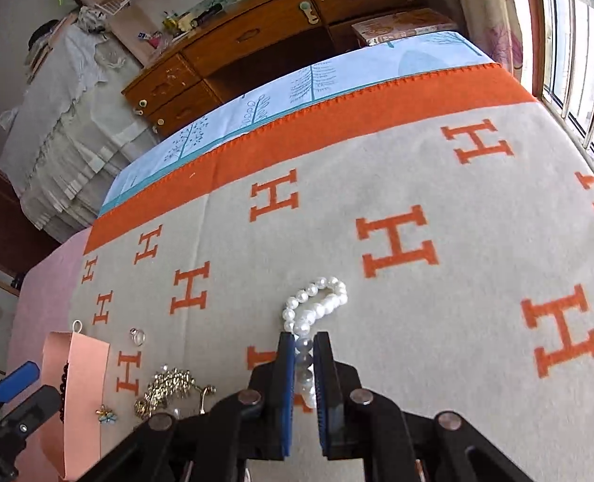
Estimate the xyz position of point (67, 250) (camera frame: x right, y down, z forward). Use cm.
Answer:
(-88.3, 1.3, 85.3)

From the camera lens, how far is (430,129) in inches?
8.12

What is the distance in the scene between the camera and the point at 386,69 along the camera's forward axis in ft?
0.916

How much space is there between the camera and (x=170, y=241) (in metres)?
0.287

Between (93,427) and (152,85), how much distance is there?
1.154m

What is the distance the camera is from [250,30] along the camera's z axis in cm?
77.3

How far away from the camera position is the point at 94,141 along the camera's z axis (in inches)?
40.91

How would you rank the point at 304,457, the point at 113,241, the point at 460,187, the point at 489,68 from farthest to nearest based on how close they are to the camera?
the point at 113,241, the point at 489,68, the point at 460,187, the point at 304,457

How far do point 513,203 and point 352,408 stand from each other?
162 mm

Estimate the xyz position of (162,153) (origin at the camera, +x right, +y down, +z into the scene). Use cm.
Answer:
(-22.3, -14.9, 43.1)

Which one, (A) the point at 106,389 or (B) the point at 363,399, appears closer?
(B) the point at 363,399

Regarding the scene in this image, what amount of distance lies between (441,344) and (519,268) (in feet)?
0.213

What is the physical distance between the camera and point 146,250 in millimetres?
304

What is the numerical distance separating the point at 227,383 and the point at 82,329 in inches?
11.29

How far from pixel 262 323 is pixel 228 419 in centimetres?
12.2

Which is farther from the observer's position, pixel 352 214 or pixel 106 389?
pixel 106 389

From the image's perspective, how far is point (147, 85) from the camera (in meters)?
0.923

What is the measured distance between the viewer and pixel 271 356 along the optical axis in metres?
0.173

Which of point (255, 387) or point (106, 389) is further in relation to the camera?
point (106, 389)

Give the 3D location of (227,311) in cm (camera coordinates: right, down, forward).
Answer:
(-5.2, 5.2, 20.7)

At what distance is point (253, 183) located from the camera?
0.873 ft

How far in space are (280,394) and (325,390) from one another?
14mm

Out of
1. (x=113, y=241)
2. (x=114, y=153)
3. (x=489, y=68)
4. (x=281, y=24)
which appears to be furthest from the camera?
(x=114, y=153)
